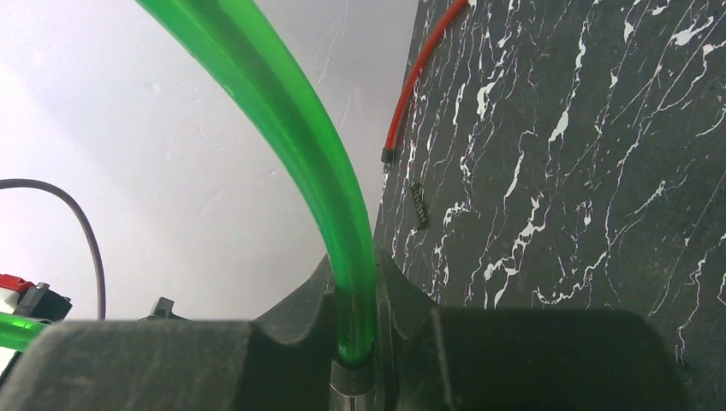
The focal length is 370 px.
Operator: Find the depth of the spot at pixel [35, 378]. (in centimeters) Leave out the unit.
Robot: 3.0
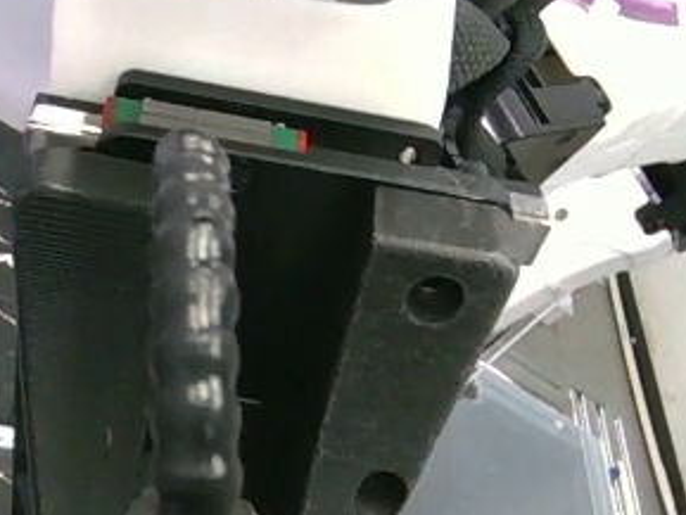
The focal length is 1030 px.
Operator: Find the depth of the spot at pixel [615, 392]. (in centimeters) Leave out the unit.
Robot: 301.6
